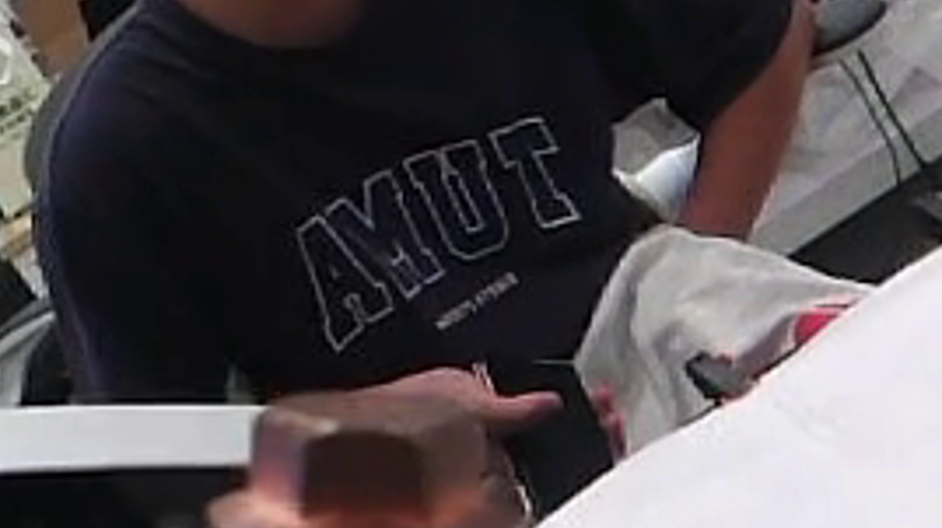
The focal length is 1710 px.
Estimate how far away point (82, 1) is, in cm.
340.7
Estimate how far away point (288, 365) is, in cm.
118.0
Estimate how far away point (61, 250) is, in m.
1.143
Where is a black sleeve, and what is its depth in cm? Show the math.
Position in the image: (138, 333)
Edge pixels: (45, 286), (184, 235)
Span in the image = √((184 − 45)² + (286 − 235)²) = 148 px
Real span ≈ 10.1 cm
Depth = focal length × real span / span in the image = 1710 × 10.1 / 148 = 116.7 cm
